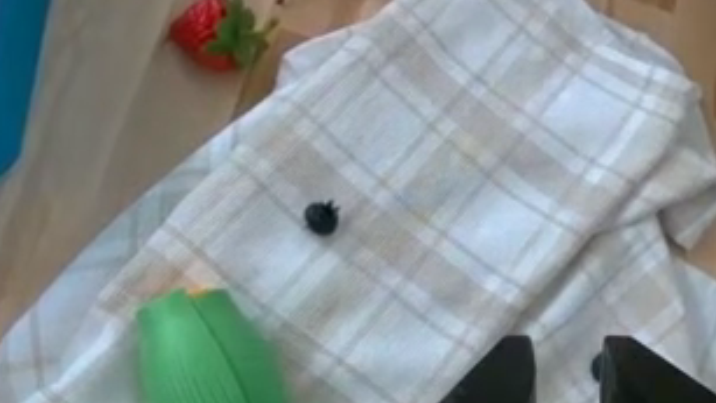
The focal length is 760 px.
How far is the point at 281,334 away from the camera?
31.9 centimetres

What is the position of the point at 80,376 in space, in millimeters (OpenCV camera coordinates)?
(-101, 66, 303)

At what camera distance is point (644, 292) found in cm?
35.9

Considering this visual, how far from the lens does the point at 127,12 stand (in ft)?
1.290

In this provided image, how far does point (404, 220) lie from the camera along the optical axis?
0.350m

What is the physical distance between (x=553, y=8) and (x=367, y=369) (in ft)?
0.711

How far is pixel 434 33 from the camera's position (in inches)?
15.08

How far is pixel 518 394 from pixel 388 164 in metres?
0.278

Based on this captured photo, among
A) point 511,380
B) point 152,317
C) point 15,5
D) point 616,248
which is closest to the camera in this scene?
point 511,380

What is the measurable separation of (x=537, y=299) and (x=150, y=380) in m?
0.172

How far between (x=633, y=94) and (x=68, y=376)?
0.287 meters

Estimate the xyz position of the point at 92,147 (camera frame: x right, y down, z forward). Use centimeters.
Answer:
(-11.5, -2.3, 36.7)

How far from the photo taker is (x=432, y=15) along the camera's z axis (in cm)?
38.5

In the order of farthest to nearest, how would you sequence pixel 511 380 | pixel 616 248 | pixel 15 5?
pixel 616 248, pixel 15 5, pixel 511 380

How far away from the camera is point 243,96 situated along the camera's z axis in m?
0.383

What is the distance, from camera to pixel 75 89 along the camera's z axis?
0.376m

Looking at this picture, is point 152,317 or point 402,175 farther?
point 402,175

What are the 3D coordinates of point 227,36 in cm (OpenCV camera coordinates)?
(-5.8, -7.6, 37.3)

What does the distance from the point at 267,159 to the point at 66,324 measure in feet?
0.340

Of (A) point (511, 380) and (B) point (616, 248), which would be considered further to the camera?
(B) point (616, 248)

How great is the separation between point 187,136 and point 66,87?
0.056m

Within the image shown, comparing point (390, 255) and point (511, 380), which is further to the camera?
point (390, 255)

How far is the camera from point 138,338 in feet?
0.972
